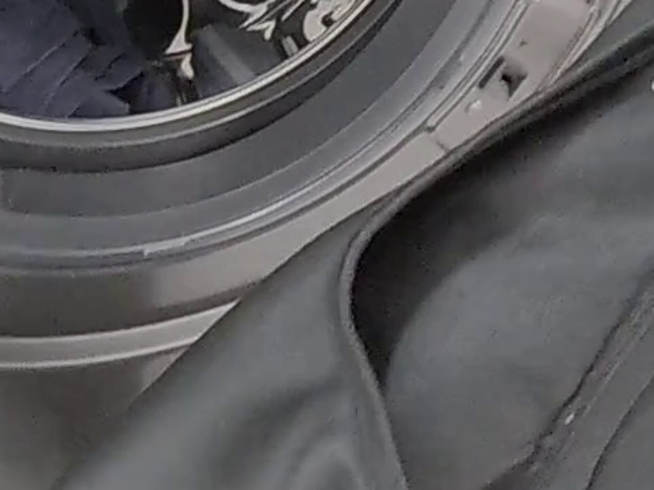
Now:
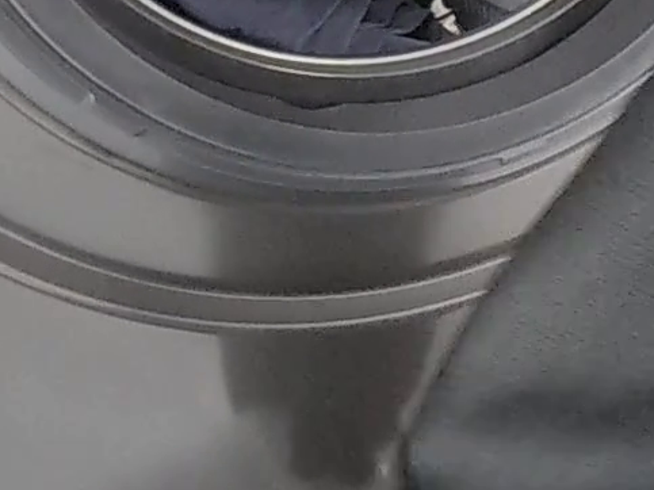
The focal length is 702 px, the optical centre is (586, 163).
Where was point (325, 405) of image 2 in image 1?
out of view
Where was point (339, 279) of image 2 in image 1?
out of view
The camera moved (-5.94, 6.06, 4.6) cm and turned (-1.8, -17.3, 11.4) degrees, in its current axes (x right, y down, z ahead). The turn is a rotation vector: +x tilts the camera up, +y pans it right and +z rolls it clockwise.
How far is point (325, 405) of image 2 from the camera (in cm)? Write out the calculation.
Match in image 1: out of view, so can't triangulate
Depth by eye ~ 31.5 cm
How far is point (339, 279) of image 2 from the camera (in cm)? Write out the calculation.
Match in image 1: out of view, so can't triangulate
Depth by eye ~ 29.2 cm
